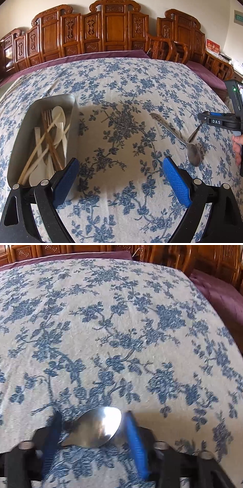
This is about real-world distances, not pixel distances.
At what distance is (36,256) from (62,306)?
3.368 ft

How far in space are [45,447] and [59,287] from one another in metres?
0.28

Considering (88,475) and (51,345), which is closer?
(88,475)

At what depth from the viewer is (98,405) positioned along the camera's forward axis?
131 millimetres

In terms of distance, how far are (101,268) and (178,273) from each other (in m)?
0.22

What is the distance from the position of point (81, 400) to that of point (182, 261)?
0.66m

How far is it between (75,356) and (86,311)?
0.09 meters

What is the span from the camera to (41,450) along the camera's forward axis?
6.5cm

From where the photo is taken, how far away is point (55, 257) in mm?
742

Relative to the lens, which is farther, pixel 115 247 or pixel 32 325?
pixel 115 247

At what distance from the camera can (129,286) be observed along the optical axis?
27.5 centimetres

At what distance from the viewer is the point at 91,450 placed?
0.354 feet

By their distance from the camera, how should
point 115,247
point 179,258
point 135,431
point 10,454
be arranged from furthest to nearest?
point 115,247, point 179,258, point 135,431, point 10,454

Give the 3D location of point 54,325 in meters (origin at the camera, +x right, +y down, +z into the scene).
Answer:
(-0.084, -0.055, 0.186)

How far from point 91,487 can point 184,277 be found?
0.48 m

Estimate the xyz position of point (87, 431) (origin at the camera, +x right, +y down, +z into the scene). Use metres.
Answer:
(-0.025, 0.049, 0.109)

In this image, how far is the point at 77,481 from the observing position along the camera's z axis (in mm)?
92

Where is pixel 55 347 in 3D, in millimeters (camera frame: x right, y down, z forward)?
(-73, -22, 163)

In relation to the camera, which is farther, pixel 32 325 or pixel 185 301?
pixel 185 301

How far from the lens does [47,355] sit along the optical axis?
0.510 ft

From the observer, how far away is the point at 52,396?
13.0cm

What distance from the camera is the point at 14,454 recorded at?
2.17 inches

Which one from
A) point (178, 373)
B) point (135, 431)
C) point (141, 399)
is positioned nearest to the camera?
point (135, 431)
